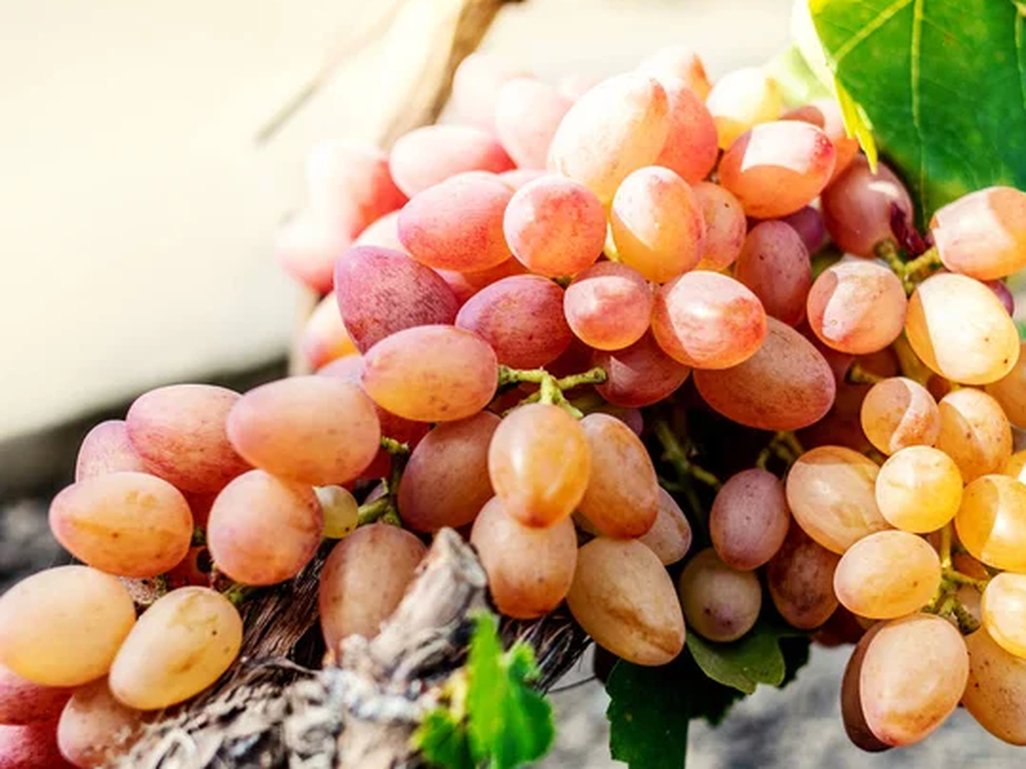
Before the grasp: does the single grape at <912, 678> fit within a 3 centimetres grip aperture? Yes
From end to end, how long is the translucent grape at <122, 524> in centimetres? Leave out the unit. 2.5
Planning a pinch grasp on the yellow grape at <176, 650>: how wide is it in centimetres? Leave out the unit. 1.6
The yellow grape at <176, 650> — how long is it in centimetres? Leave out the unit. 2.5
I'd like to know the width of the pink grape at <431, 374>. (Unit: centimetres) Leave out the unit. 1.6
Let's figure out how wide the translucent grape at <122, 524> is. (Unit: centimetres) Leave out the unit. 1.8
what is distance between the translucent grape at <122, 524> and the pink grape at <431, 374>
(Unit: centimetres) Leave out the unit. 5.9
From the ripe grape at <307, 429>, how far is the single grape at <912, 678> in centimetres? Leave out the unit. 11.7
